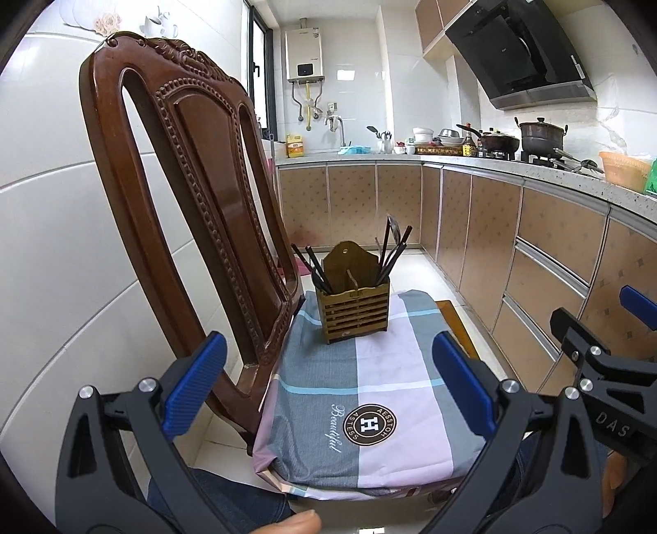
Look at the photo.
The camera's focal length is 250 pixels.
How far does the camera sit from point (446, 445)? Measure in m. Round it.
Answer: 0.27 meters.
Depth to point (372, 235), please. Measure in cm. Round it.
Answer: 206 centimeters.
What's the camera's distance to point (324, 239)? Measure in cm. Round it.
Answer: 210 centimeters.
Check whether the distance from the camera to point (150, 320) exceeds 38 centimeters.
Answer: Yes.
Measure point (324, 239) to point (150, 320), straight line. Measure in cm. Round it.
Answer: 166 centimeters.
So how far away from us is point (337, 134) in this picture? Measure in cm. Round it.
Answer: 217 centimeters.
